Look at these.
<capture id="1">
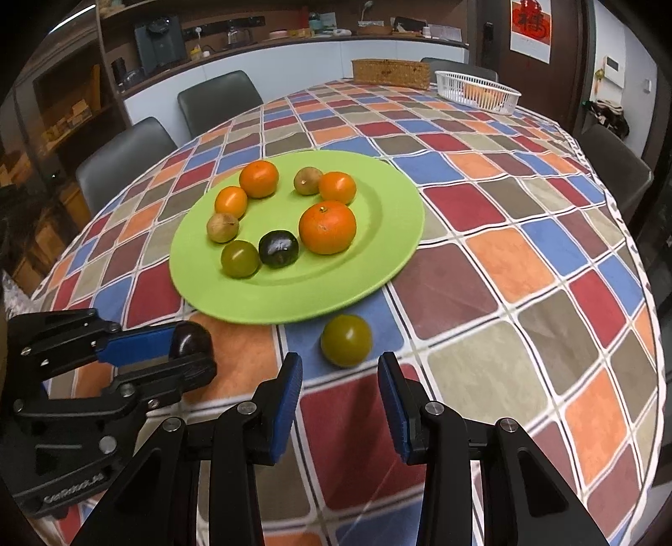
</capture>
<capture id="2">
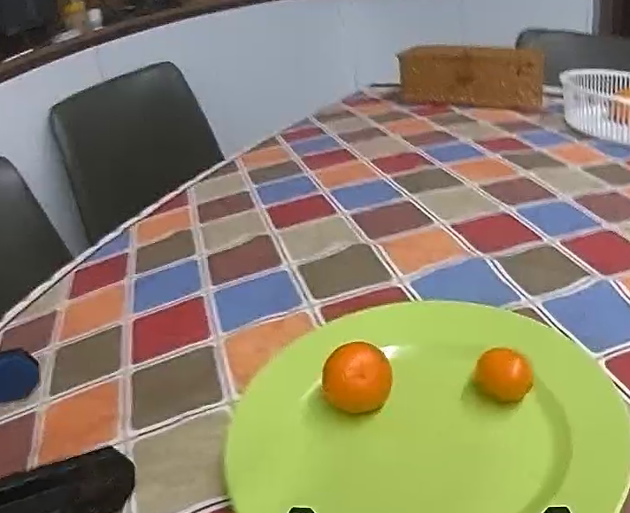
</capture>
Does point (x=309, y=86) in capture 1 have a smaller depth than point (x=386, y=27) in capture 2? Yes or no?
Yes
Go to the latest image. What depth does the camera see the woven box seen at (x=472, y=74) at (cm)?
89.6
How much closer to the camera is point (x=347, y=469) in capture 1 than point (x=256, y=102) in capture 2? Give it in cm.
149.0
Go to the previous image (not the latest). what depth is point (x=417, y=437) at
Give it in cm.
6.8
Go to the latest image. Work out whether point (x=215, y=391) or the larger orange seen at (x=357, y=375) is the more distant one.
point (x=215, y=391)
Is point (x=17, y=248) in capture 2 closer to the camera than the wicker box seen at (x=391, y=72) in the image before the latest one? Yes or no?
No
